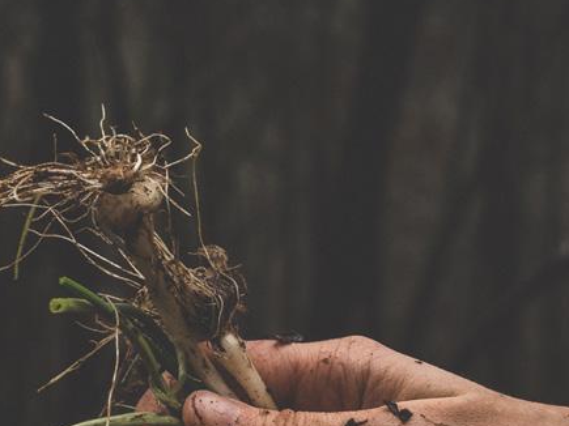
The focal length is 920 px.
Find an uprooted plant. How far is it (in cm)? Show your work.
Position in the image: (128, 251)
Edge pixels: (46, 165), (254, 404)
Size in the image = √((254 − 46)² + (404 − 165)²) = 317 px
Actual size ≈ 11.4 cm
Distance from the camera = focal length × actual size ÷ size in the image = 920 × 11.4 ÷ 317 = 33.1 cm
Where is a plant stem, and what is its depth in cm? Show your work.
Position in the image: (172, 309)
Edge pixels: (134, 233), (225, 396)
Size in the image = √((225 − 134)² + (396 − 233)²) = 187 px
Actual size ≈ 6.7 cm
Distance from the camera = focal length × actual size ÷ size in the image = 920 × 6.7 ÷ 187 = 33.0 cm
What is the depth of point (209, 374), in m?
0.338
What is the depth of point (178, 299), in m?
0.331
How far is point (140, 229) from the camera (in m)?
0.312
